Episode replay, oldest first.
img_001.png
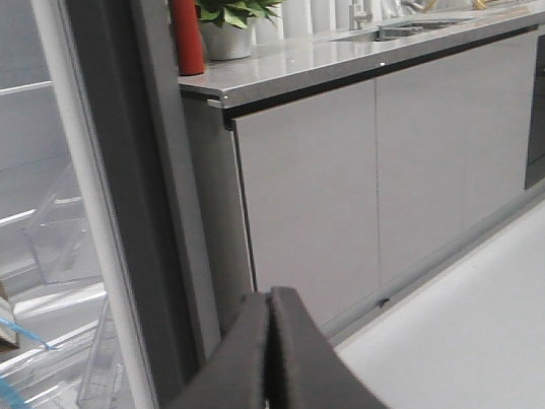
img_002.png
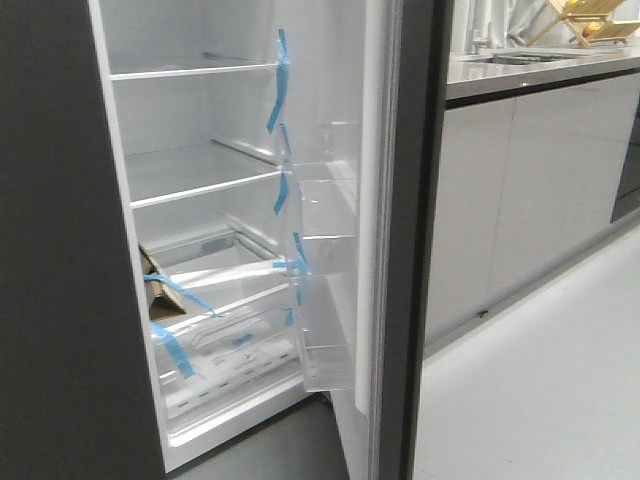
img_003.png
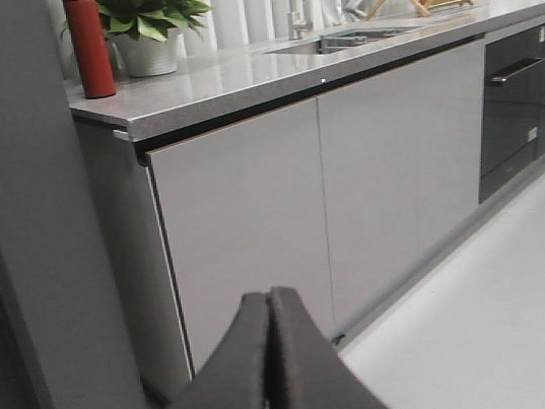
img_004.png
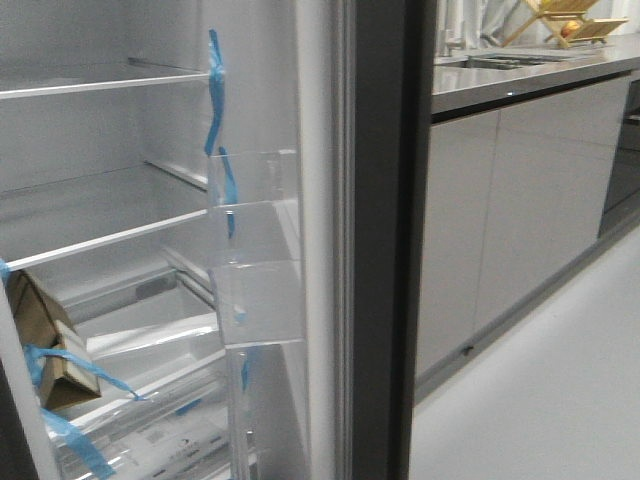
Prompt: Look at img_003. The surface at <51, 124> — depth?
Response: approximately 0.76m

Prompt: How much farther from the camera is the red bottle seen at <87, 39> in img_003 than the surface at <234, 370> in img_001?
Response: 0.98m

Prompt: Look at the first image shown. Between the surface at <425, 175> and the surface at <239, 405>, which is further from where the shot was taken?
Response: the surface at <425, 175>

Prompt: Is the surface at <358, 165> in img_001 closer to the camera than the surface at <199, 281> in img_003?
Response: no

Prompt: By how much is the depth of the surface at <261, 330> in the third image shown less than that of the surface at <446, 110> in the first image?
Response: 1.65m

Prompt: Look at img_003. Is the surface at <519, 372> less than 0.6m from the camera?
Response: no

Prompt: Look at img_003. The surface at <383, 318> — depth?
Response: approximately 1.49m

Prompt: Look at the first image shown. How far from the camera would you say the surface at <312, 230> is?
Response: approximately 1.37m

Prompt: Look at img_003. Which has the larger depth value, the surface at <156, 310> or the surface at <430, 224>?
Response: the surface at <430, 224>

